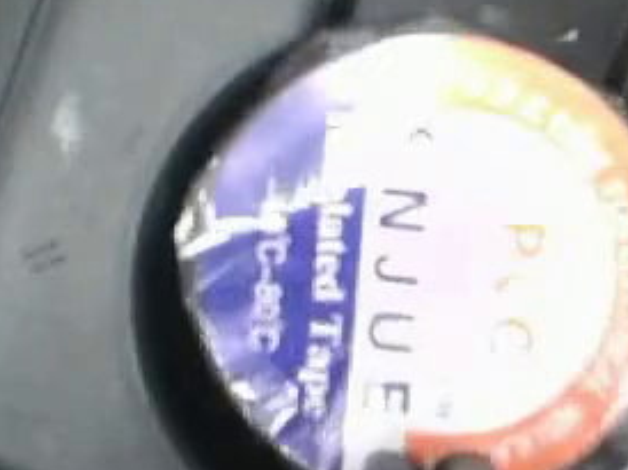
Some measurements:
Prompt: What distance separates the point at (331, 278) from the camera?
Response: 12 cm.

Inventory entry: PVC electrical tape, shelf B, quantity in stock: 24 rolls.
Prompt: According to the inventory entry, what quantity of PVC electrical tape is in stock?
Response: The inventory entry lists 24 rolls in stock.

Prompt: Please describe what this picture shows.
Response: The picture shows a close, blurry view of a round black roll of tape with a shiny white, purple and orange label, resting against a grey and black background.

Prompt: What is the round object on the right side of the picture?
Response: A roll of black insulating tape

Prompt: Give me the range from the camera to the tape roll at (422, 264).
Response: 12 cm.

